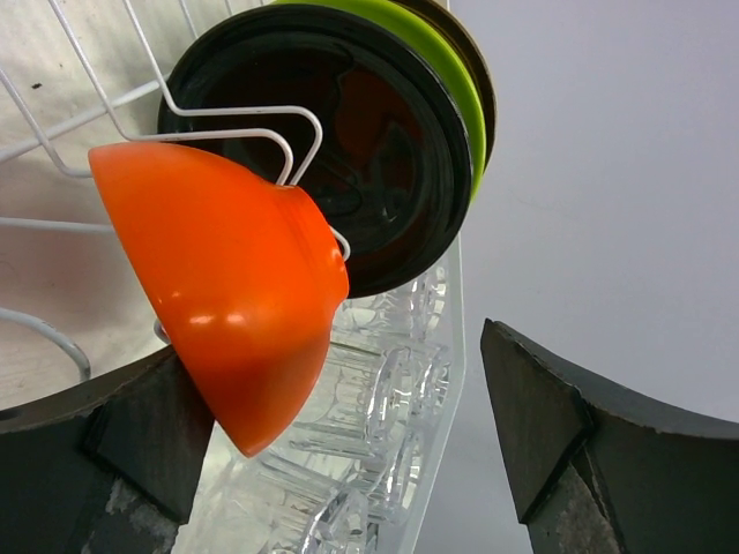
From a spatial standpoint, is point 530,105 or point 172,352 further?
point 530,105

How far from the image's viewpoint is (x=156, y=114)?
0.709 feet

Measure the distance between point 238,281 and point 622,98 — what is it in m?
0.51

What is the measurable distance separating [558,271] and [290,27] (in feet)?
1.37

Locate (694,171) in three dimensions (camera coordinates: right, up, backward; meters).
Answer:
(0.323, 0.111, -0.453)

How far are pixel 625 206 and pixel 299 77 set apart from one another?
1.352 ft

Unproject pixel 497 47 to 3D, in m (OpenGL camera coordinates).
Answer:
(0.140, 0.271, -0.519)

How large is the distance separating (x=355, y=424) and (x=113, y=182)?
172 mm

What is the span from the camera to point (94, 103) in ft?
0.62

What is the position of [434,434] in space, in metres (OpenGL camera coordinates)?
(0.048, -0.127, -0.371)

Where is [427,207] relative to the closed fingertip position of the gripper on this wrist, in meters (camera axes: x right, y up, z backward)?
(0.033, 0.060, -0.070)

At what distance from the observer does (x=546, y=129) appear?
0.50 meters

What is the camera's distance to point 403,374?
0.26m

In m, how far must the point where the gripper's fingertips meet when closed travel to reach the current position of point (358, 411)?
0.10

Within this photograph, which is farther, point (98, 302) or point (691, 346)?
point (691, 346)

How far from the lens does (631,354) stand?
1.572 ft

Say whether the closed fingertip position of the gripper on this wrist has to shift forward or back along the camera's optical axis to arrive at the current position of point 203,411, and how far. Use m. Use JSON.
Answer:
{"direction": "back", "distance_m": 0.020}

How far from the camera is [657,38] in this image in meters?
0.46

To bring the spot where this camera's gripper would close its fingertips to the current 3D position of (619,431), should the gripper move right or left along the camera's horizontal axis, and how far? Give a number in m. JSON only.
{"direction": "right", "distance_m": 0.046}

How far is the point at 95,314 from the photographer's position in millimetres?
200

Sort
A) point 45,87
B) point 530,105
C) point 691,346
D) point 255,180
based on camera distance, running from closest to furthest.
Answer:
point 255,180 → point 45,87 → point 691,346 → point 530,105

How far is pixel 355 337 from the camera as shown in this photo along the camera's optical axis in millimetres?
271

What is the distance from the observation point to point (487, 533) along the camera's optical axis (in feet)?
1.78

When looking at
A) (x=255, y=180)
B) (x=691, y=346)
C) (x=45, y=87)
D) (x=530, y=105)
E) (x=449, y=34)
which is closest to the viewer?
(x=255, y=180)

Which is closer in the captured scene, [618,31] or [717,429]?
[717,429]

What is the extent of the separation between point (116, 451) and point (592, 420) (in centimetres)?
8.8

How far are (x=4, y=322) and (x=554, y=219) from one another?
1.590 ft
